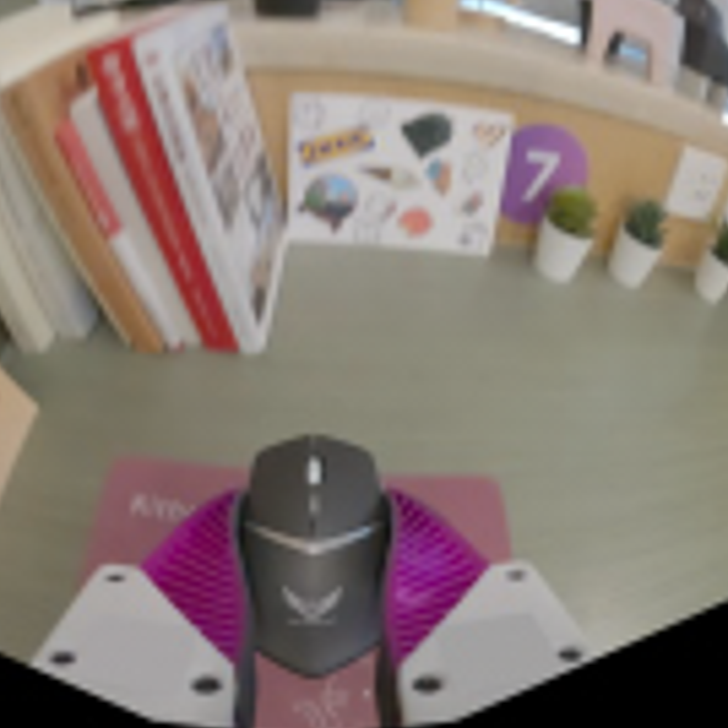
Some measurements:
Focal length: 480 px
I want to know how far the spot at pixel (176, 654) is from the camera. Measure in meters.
Approximately 0.070m.
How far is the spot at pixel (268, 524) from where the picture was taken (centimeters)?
Approximately 12.2cm.
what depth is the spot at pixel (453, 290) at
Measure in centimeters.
Approximately 44.4cm.
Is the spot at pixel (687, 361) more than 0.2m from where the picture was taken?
Yes.
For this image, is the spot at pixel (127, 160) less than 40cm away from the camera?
Yes.
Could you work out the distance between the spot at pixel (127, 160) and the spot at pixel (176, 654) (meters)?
Approximately 0.266m.
